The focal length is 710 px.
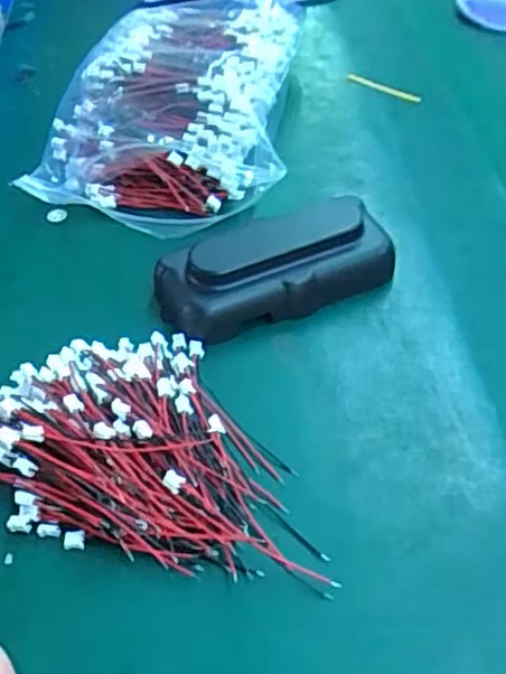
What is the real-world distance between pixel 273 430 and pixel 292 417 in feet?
0.034

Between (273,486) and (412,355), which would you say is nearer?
(273,486)

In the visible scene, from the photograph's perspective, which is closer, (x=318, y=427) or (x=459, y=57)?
(x=318, y=427)

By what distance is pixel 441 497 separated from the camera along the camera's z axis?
0.261 m

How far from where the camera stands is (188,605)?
0.778ft

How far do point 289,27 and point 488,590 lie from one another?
0.342 metres

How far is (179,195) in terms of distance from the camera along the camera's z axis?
371mm

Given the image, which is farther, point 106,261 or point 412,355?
point 106,261

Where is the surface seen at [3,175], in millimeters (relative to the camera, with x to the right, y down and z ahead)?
(-145, -94, 411)

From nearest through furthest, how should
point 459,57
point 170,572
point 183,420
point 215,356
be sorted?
1. point 170,572
2. point 183,420
3. point 215,356
4. point 459,57

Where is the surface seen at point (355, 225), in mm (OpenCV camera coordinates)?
(46, -51, 324)

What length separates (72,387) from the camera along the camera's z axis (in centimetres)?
28.5

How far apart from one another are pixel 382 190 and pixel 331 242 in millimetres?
74

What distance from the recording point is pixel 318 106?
1.420 ft

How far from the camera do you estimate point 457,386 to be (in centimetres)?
29.2

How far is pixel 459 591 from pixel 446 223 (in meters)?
0.188

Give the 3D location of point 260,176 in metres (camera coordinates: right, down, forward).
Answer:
(0.004, -0.079, 0.351)

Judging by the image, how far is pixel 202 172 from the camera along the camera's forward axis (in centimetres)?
37.1

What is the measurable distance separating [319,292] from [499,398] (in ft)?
0.292

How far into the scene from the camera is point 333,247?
1.045ft

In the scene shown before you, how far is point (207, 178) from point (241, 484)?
17.5 centimetres

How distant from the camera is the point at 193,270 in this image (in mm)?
314

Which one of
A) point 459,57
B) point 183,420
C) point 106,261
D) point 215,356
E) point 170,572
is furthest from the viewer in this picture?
point 459,57
